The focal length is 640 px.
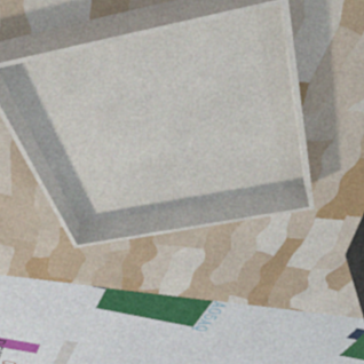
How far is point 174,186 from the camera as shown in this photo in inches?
20.54

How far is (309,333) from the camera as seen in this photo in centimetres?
70.4

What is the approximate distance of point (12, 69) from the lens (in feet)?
1.412

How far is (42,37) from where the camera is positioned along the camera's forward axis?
0.408 m

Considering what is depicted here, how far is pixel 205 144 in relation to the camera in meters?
0.489

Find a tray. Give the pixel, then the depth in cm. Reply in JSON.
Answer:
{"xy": [159, 114], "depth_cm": 46.6}

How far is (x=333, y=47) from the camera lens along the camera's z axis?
43.3 cm
